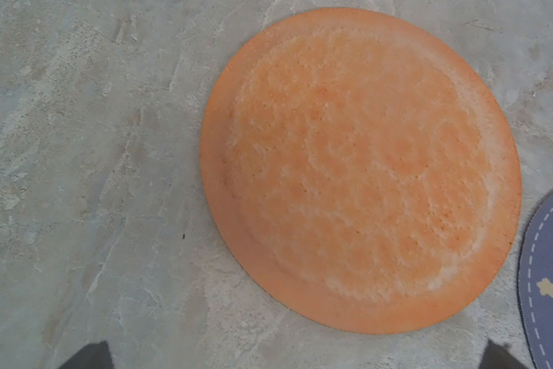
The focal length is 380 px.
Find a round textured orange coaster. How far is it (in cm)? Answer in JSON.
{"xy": [361, 161], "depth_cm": 24.8}
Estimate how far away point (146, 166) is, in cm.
24.1
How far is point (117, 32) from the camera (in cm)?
28.0
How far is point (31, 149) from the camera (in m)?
0.239
